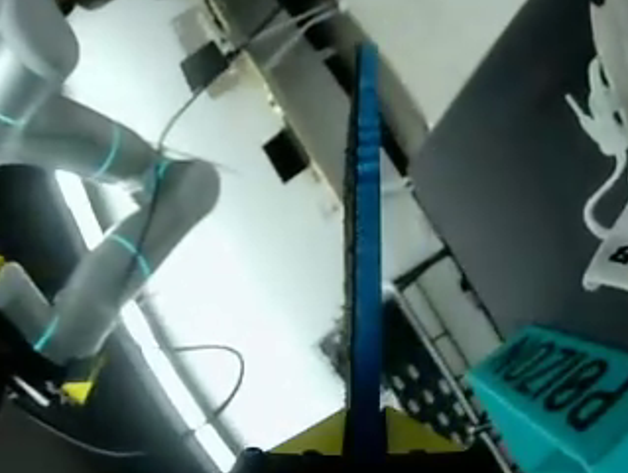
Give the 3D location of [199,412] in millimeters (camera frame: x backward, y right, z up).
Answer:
(-2897, -903, -1322)

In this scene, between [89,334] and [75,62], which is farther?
[89,334]

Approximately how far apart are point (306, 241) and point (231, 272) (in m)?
0.646

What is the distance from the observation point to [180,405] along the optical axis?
2731 mm

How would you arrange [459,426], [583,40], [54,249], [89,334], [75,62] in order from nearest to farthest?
[583,40] < [75,62] < [89,334] < [459,426] < [54,249]

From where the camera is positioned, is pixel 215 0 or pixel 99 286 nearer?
pixel 99 286

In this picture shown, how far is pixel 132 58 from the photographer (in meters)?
3.412

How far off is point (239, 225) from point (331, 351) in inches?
47.77

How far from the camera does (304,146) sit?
2.662 m

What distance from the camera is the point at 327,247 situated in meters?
3.216

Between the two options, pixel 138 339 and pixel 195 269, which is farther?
pixel 195 269

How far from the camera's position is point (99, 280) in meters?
0.503

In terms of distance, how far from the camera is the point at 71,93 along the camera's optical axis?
11.243 ft

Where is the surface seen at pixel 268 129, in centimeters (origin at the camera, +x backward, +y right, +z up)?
(-329.5, -37.9, 86.8)

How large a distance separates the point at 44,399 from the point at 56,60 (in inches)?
12.39

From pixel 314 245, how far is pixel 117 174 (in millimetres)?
2671

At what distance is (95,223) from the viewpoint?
124.19 inches

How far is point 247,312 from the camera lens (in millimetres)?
3228

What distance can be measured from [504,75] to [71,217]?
3.248m

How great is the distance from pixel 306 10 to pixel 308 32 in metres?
0.416

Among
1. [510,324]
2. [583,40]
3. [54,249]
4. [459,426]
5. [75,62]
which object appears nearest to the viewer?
[583,40]

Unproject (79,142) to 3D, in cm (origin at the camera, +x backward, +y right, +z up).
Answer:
(-48.2, -31.4, 12.5)

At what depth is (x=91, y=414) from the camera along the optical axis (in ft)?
9.138
